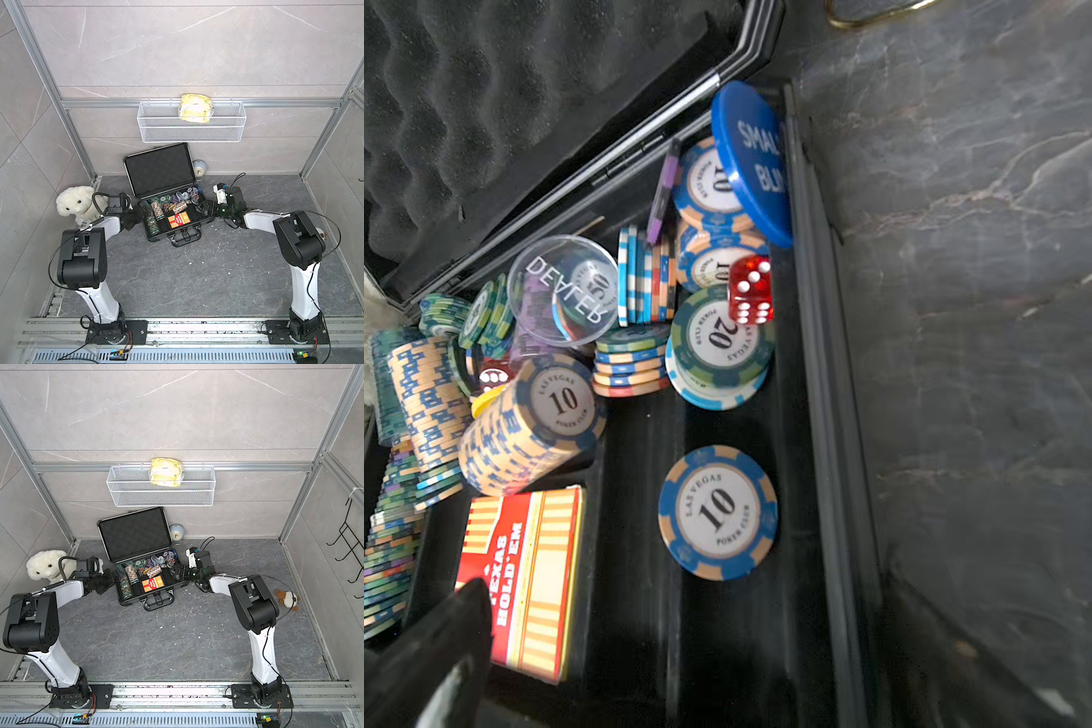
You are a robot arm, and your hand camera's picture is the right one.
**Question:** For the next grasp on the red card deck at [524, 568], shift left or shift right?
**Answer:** left

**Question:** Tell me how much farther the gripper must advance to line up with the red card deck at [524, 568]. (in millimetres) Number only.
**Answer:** 58

